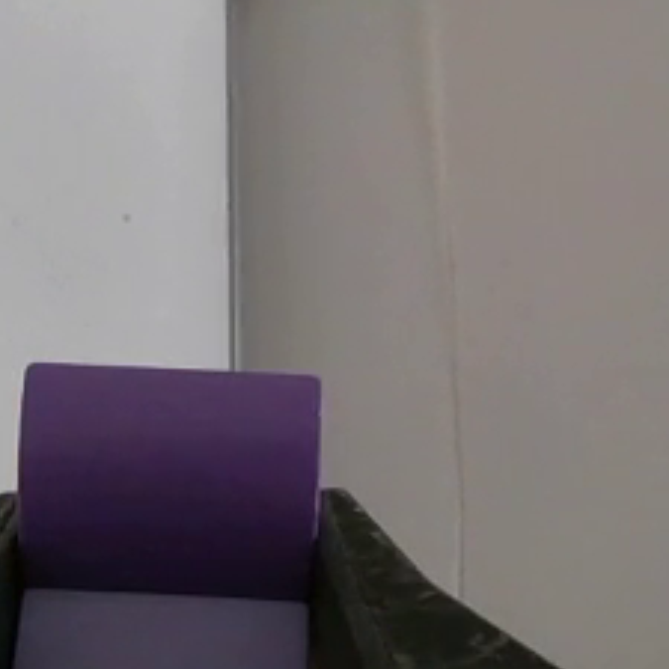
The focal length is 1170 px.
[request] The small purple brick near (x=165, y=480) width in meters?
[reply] 0.032 metres
